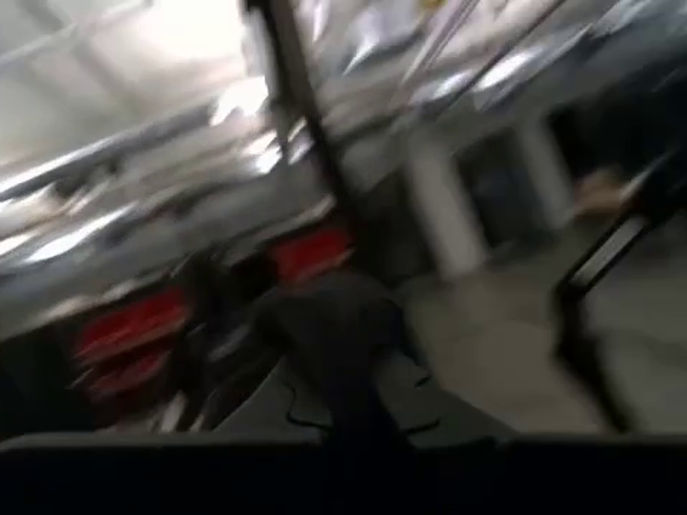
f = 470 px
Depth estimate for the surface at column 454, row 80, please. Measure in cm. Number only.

409.1

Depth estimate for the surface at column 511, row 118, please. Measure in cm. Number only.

422.3

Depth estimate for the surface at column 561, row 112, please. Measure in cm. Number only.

413.1

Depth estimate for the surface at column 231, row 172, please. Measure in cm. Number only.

414.1

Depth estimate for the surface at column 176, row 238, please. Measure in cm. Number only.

419.6

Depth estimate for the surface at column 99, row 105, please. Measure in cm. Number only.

313.9

